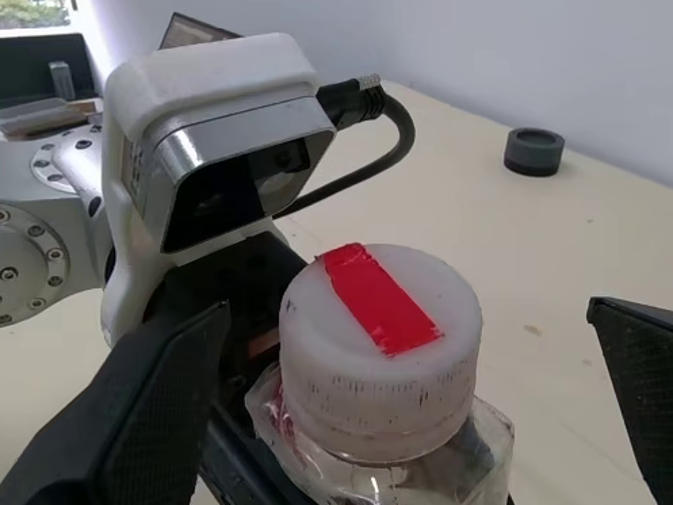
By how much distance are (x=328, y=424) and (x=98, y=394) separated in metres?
0.045

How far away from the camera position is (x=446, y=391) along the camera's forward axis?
96 millimetres

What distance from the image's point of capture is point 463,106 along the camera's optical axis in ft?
2.462

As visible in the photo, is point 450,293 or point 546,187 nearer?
point 450,293

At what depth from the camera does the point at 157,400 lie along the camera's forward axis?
7.0cm

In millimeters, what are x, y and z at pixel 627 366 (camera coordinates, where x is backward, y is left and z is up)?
(-89, -50, -20)

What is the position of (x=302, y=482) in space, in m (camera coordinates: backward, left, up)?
(-0.109, 0.007, -0.048)

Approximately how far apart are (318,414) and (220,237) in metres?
0.075

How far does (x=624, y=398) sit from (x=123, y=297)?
13.7cm

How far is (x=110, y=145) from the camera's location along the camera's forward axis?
0.122 meters

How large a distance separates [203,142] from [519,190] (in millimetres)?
493

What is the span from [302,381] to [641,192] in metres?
0.562

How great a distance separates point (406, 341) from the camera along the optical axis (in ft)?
0.318

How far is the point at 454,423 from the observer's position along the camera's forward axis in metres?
0.103

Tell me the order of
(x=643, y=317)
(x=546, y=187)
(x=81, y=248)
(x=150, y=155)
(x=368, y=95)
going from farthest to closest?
(x=546, y=187), (x=81, y=248), (x=368, y=95), (x=150, y=155), (x=643, y=317)

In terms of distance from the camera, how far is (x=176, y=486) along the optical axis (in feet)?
0.245

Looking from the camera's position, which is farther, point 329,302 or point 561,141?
point 561,141

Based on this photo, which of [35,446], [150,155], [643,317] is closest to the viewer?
[35,446]

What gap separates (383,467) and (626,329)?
0.052 metres

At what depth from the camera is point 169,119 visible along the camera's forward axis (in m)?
0.107

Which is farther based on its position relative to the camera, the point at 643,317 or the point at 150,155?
the point at 150,155

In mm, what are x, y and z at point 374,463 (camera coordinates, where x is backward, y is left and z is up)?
(-103, -7, -41)

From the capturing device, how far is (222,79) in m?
0.112
